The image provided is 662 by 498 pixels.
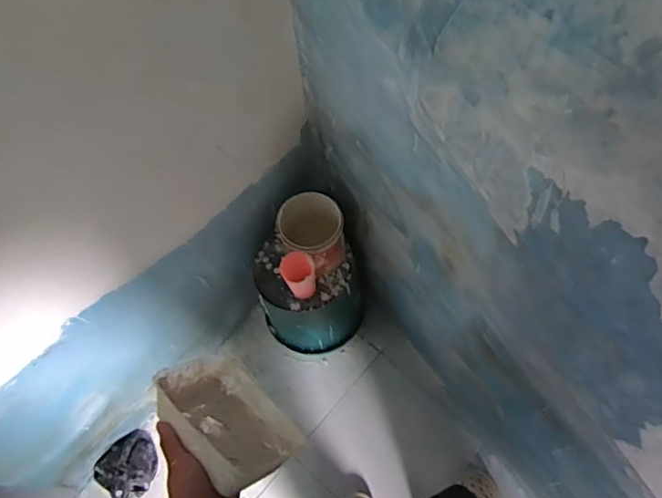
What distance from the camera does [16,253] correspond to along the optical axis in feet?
3.18

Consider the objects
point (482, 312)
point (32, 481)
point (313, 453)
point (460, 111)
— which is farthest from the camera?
point (313, 453)

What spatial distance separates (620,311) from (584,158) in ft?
0.73

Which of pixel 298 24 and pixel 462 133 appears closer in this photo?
pixel 462 133

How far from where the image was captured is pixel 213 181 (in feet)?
3.93

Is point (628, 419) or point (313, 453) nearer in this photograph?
point (628, 419)

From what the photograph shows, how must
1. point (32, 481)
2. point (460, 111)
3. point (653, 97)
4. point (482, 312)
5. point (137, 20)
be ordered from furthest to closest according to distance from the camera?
point (32, 481) > point (482, 312) > point (137, 20) > point (460, 111) > point (653, 97)

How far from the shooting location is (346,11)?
2.785 ft

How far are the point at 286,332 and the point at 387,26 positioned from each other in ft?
3.45

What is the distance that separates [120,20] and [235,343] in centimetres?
109.4

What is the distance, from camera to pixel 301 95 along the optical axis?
123.2 centimetres

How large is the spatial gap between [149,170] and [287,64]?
36.3 centimetres

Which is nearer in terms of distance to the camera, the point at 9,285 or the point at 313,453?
the point at 9,285

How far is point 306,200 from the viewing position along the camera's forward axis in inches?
49.94

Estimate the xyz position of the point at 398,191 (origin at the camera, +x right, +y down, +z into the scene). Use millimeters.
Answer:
(136, -114, 1063)

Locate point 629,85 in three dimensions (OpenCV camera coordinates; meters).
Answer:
(0.263, -0.144, 0.462)

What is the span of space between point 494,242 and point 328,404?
95.5cm

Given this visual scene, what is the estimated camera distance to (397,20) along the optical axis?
725 millimetres

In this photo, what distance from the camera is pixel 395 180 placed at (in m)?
1.04

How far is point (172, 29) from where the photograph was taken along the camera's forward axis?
98.1cm

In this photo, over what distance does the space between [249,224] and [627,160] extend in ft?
3.32

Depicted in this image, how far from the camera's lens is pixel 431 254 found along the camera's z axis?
111.7cm

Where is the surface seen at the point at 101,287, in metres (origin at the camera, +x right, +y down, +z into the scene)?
(-0.476, 0.081, 1.121)
